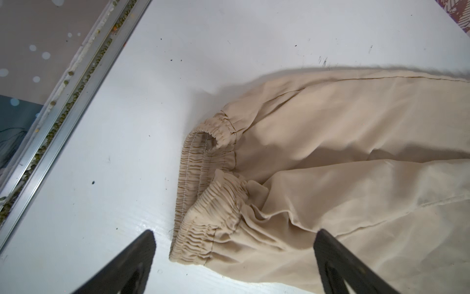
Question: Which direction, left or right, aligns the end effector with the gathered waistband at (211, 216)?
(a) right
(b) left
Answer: (b)

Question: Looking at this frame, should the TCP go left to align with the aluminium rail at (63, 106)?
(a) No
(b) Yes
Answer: (b)

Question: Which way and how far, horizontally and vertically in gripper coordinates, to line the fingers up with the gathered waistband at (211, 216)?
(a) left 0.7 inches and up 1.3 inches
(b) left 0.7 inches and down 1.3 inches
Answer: (b)

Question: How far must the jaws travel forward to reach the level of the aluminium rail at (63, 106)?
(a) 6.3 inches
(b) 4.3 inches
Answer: (a)

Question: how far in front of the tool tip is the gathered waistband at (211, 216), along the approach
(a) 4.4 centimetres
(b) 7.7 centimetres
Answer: (a)

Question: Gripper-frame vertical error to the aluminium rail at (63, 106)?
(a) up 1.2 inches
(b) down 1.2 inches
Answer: (a)

